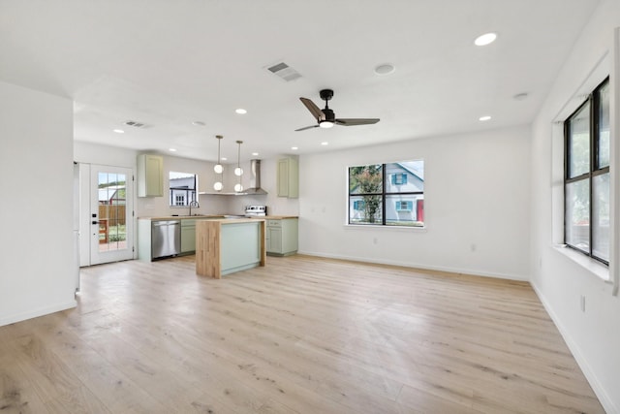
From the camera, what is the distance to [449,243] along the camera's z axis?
5.18 meters

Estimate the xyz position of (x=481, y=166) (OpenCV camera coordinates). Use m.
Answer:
(2.99, -0.71, 4.86)

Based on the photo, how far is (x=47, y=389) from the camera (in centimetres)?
185

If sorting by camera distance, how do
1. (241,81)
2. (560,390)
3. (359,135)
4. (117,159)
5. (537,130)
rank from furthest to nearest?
(117,159), (359,135), (537,130), (241,81), (560,390)

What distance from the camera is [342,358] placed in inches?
87.7

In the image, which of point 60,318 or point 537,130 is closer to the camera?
point 60,318

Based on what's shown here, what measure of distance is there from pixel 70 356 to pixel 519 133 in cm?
625

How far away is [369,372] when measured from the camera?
2029mm

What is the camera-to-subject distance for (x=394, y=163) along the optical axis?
594cm

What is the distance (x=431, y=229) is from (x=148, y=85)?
5.00m

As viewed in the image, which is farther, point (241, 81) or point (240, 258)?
point (240, 258)

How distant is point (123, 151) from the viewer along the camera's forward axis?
622cm

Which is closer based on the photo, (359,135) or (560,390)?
(560,390)

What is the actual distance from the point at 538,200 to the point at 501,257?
1.31 m

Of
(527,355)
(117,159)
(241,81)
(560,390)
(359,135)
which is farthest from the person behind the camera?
(117,159)

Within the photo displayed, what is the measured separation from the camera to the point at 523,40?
2195mm

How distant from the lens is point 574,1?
1.80 meters

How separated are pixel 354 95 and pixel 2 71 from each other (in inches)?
138

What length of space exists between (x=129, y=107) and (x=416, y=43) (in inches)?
137

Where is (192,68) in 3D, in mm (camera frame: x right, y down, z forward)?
(-1111, -1307, 2639)

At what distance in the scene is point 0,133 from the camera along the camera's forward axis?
9.45ft

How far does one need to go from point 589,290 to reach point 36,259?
520cm

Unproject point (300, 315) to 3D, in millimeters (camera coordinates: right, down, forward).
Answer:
(-102, 1199, 3090)
